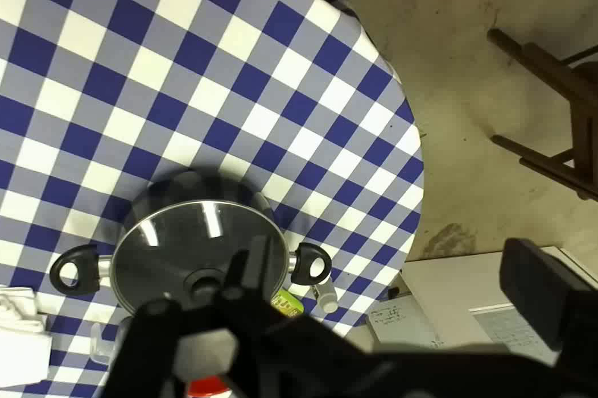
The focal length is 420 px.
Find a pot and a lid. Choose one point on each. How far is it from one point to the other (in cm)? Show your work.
Pot: pixel (196, 219), depth ~ 53.6 cm
Lid: pixel (170, 262), depth ~ 56.1 cm
Gap across the image ~ 7.1 cm
Depth gap = 56.1 - 53.6 = 2.5 cm
Distance = sqrt(gap across the image**2 + depth gap**2) = sqrt(7.1**2 + 2.5**2) = 7.5 cm
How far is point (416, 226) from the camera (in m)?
0.80
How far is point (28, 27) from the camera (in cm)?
47.3
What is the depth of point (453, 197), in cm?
181.3
